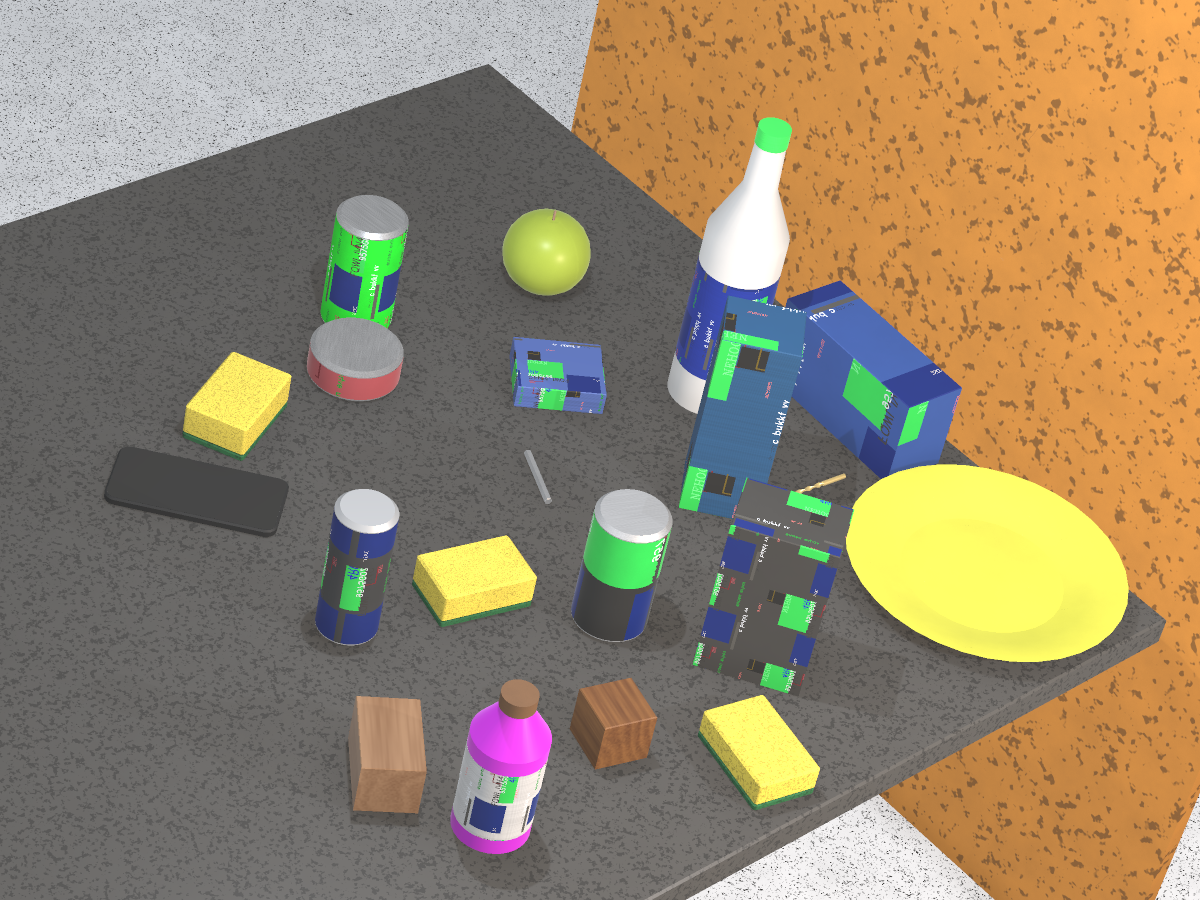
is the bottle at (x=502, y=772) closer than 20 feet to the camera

yes

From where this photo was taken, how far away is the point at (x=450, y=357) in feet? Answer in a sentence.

The distance from the camera to the point at (x=450, y=357) comes out to 10.3 feet.

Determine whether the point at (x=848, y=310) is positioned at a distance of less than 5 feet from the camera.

no

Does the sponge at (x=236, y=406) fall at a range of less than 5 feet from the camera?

no

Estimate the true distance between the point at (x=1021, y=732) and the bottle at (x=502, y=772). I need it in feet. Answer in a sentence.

The bottle at (x=502, y=772) lies at a distance from the point at (x=1021, y=732) of about 3.3 feet.

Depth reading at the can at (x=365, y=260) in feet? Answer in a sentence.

The estimated depth of the can at (x=365, y=260) from the camera is 10.1 feet.

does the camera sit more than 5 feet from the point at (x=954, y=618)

yes

